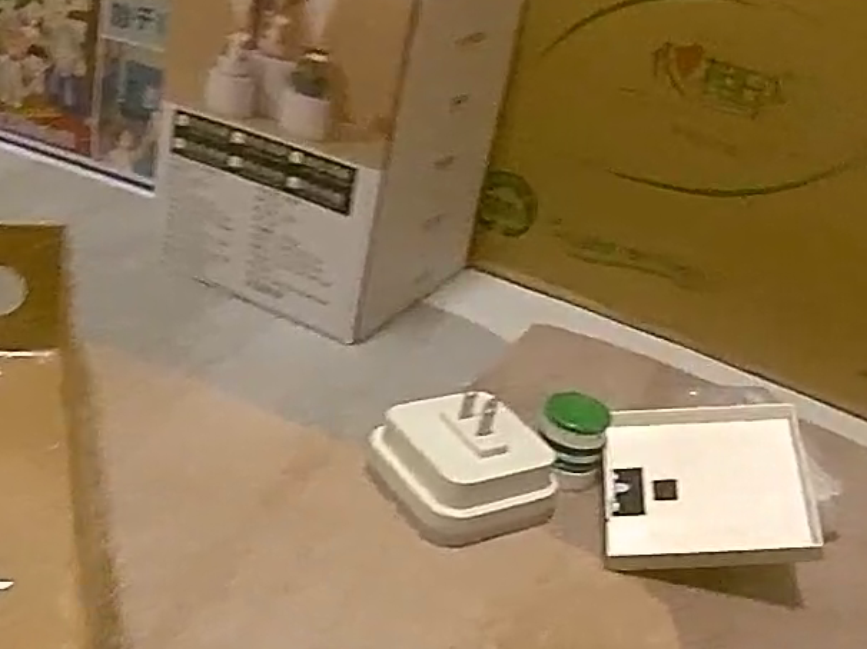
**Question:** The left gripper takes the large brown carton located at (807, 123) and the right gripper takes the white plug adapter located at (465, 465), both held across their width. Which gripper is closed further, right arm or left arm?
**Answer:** right arm

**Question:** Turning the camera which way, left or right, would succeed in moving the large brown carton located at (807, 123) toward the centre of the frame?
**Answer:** right

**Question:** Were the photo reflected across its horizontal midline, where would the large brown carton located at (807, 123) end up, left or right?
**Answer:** right

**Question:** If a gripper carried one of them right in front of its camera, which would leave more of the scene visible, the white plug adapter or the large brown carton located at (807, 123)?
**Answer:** the white plug adapter

